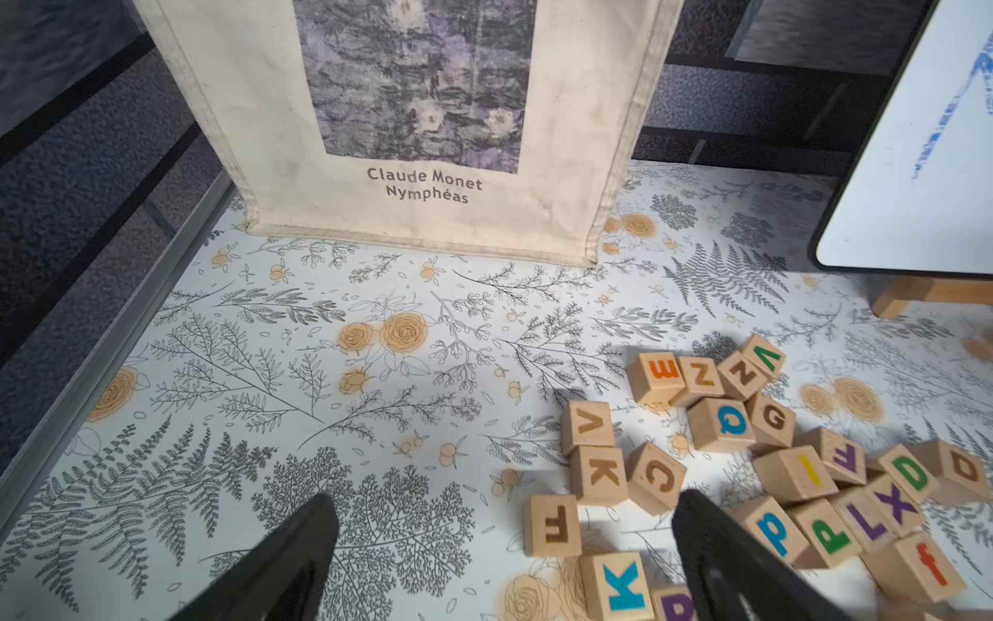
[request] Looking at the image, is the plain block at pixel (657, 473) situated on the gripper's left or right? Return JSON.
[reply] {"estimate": "right"}
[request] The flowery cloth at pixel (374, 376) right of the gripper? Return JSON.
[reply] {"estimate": false}
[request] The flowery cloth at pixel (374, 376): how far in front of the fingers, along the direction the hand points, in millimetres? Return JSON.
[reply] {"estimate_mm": 167}
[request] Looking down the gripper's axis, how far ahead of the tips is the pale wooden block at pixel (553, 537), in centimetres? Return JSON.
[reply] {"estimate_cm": 6.4}
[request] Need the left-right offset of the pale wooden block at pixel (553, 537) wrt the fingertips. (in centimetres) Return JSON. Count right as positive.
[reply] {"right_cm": 3.1}
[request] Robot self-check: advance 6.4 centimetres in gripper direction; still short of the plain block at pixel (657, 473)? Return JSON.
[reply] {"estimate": true}
